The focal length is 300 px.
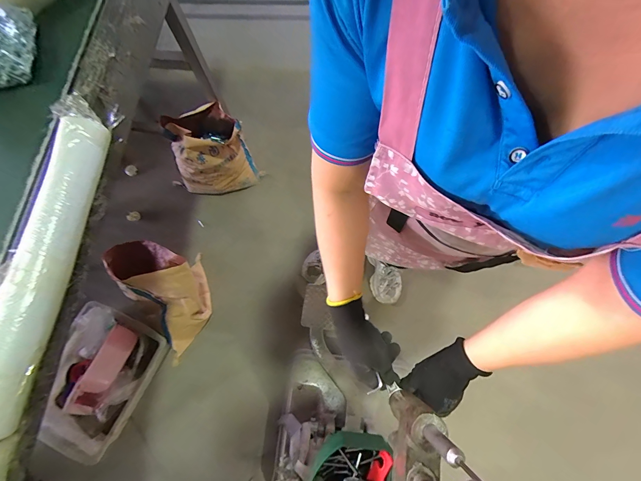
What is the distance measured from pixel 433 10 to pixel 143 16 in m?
0.700

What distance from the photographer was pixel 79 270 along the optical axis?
1.697 feet

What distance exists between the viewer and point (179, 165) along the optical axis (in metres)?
1.195

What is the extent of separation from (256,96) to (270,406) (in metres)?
1.574

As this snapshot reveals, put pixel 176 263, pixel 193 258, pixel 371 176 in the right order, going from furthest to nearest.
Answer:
pixel 193 258 > pixel 176 263 > pixel 371 176

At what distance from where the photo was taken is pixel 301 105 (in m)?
2.017

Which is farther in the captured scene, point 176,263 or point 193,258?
point 193,258

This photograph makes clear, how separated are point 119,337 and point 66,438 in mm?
417

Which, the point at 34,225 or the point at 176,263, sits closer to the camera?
the point at 34,225

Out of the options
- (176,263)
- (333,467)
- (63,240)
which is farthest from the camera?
(176,263)

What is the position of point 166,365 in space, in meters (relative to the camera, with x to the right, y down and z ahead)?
(-0.650, 0.527, 1.261)

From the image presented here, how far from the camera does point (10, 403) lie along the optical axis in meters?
0.403

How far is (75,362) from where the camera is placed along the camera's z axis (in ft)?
3.837

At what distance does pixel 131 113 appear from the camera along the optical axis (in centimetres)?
62.9

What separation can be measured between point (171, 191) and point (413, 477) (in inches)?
61.75

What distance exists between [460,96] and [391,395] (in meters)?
0.399

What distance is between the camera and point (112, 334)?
1079mm

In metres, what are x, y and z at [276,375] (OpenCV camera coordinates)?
(-0.182, 0.557, 1.232)

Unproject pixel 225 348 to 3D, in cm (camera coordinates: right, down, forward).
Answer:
(-40.3, 45.9, 127.4)

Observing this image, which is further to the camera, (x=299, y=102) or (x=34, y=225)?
(x=299, y=102)

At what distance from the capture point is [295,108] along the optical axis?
1.985 m

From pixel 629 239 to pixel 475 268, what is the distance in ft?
1.318

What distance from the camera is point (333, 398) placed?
1.083 m
